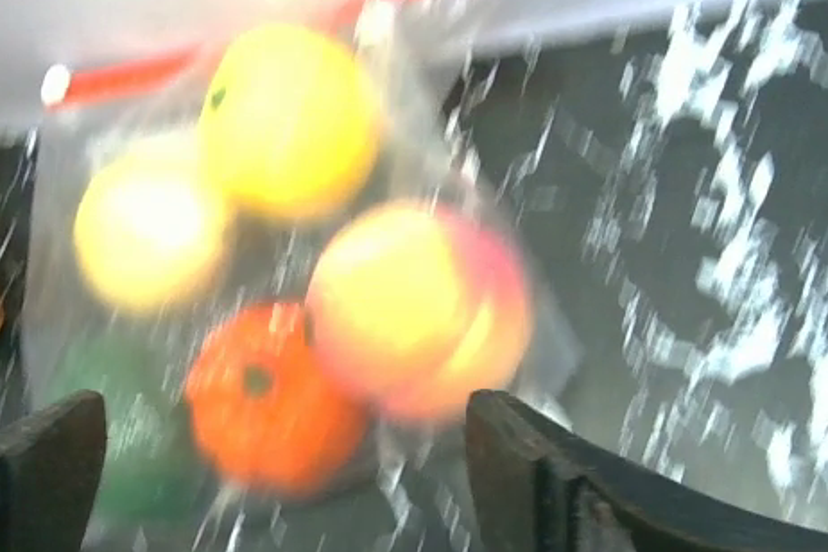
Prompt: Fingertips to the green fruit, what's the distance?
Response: 16 cm

